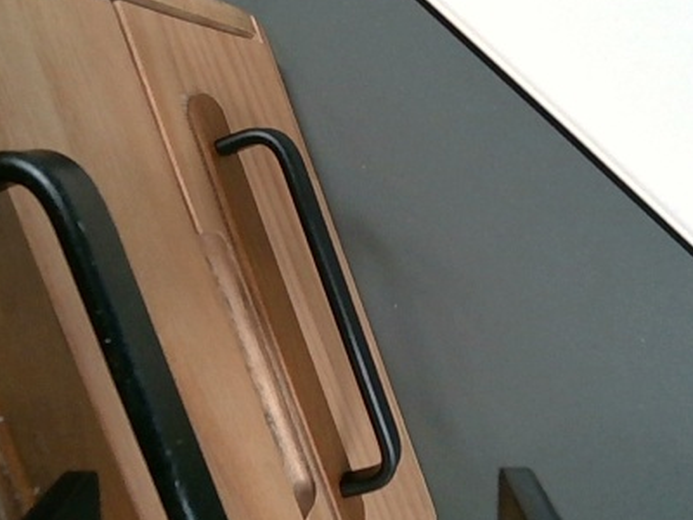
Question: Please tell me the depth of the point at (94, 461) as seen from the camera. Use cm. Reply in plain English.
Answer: The point at (94, 461) appears at a camera distance of 16.1 cm.

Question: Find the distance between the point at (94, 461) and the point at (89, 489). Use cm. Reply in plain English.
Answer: The real-world distance between the point at (94, 461) and the point at (89, 489) is approximately 3.1 cm.

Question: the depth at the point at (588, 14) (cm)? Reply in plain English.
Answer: Measured from the camera, the point at (588, 14) is 35.8 cm away.

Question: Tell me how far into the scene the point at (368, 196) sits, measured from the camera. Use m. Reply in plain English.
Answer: The z-distance from the camera to the point at (368, 196) is 0.410 m.

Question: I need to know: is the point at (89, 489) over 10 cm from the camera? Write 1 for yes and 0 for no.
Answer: 1

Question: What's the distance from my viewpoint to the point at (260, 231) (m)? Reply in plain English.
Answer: The range from the camera to the point at (260, 231) is 0.296 m.

